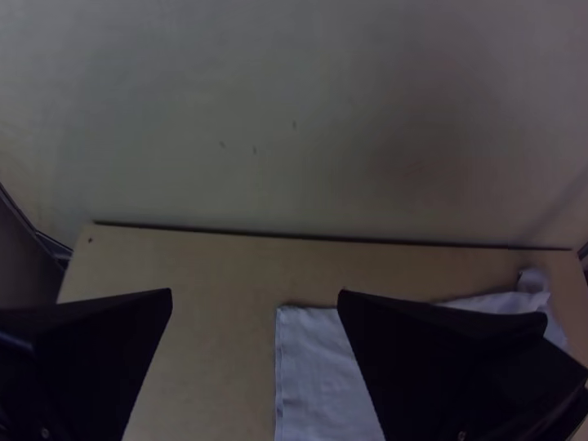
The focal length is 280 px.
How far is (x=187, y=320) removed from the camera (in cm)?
29.6

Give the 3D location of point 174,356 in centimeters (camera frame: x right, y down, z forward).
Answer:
(-12.9, 15.3, 26.7)

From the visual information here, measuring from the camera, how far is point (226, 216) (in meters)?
0.375

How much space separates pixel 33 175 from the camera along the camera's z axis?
0.887ft

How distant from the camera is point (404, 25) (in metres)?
0.188

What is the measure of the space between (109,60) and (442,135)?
1.159ft

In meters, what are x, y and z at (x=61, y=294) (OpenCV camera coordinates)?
(-0.306, 0.101, 0.273)

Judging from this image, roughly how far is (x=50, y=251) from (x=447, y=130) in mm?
688

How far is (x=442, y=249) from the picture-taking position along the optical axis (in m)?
0.440

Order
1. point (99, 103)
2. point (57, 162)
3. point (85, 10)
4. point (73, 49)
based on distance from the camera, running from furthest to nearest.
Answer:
point (57, 162) > point (99, 103) > point (73, 49) > point (85, 10)

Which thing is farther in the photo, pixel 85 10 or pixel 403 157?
pixel 403 157

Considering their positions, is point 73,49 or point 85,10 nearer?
point 85,10

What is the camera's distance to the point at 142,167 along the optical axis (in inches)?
11.56

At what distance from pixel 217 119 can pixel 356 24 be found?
6.29 inches

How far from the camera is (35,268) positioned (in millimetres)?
389

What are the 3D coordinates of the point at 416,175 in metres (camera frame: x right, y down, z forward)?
(0.154, -0.056, 0.328)

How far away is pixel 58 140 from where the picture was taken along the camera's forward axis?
0.790ft

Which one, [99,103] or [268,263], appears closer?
[99,103]

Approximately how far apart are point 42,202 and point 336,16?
472 mm

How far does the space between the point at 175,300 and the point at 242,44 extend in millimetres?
286

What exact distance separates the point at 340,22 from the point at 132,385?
263 mm

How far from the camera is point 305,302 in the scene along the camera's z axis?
0.340 m

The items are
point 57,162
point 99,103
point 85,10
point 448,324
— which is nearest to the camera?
point 448,324
